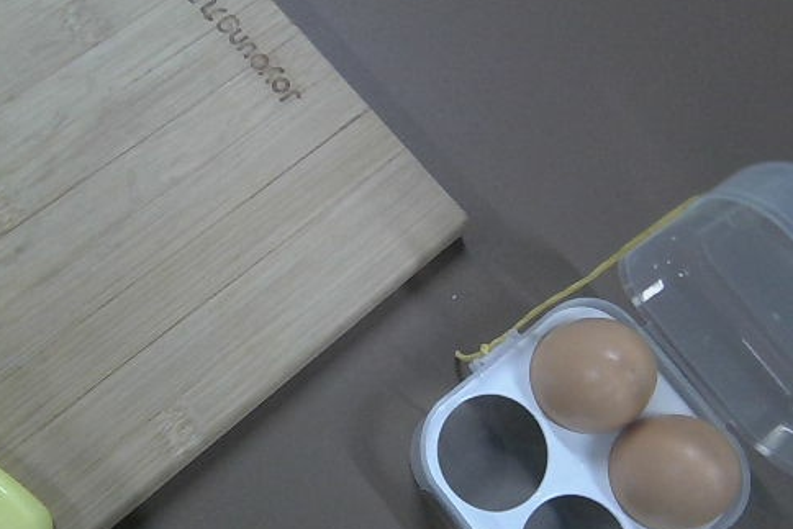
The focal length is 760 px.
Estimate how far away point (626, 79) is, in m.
0.362
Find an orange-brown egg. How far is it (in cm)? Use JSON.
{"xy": [677, 475], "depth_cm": 26.2}
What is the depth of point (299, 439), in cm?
30.2
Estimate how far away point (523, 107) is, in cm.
35.2
